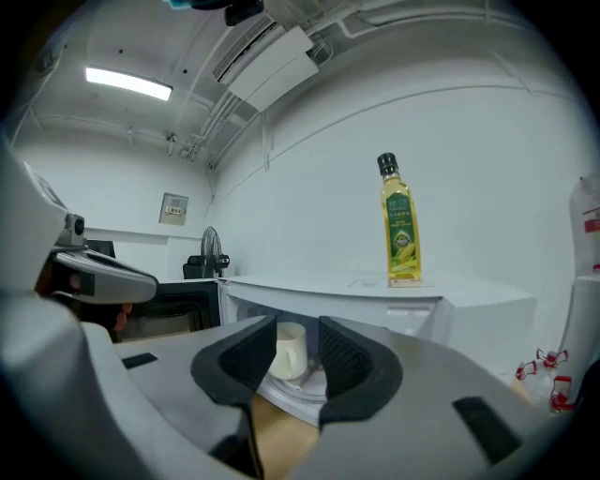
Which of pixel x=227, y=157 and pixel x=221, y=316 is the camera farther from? pixel x=227, y=157
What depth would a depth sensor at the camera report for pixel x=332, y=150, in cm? 93.3 cm
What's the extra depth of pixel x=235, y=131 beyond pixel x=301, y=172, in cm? 68.8 cm
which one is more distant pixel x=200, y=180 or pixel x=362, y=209 pixel x=200, y=180
